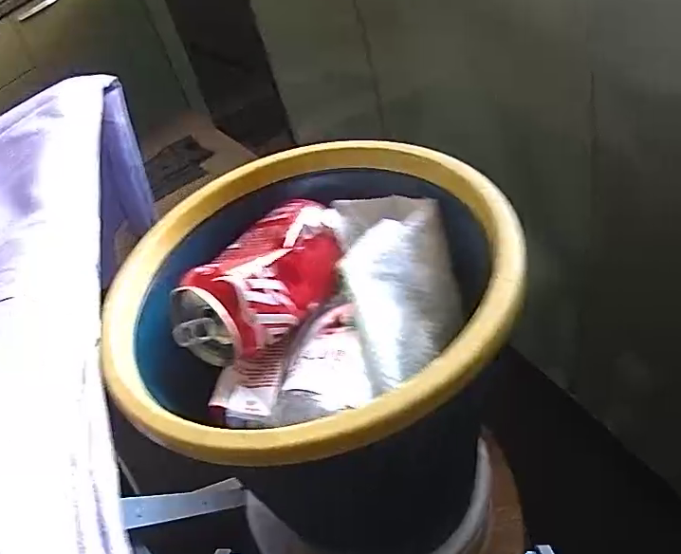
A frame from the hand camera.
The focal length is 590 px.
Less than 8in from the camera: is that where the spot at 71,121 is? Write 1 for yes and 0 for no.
0

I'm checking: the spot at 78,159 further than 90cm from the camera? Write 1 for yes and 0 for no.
0

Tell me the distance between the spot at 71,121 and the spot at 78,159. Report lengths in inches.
Looks like 2.4in.

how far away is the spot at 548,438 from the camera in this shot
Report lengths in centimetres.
Maybe 88.1cm.

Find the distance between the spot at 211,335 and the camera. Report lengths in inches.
It's roughly 13.2in from the lens.

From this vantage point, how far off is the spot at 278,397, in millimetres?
309mm, roughly.

